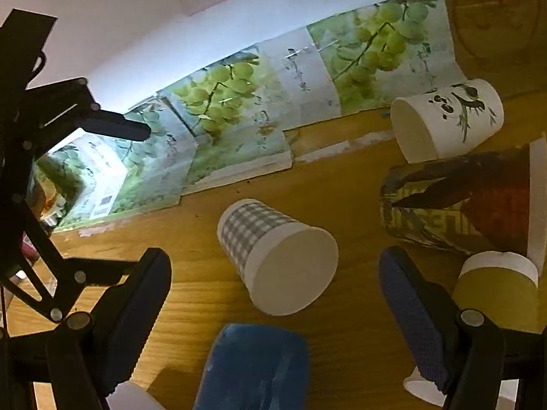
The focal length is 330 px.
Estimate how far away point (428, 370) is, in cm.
6.9
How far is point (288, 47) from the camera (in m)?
0.356
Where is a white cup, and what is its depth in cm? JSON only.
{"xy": [285, 259], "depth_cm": 21.5}
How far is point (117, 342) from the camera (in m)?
0.069
